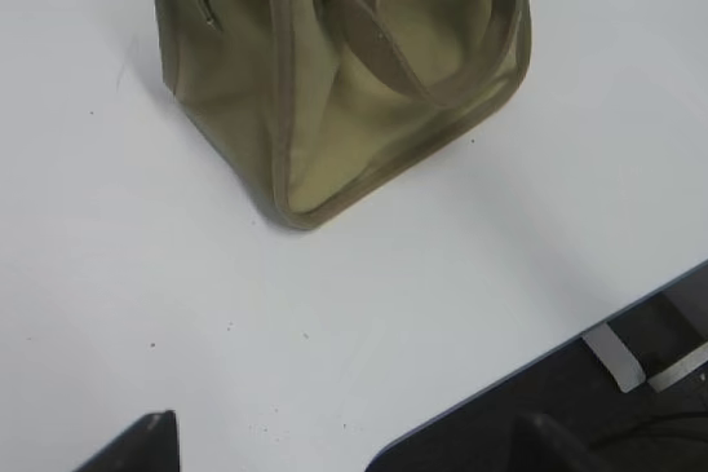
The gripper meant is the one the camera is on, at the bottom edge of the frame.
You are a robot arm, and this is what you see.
sideways offset of the bag seen at <323, 97> from fingertips: Left by 1.0 cm
forward distance from the gripper tips along the gripper's axis to the bag seen at <323, 97>: 26.6 cm
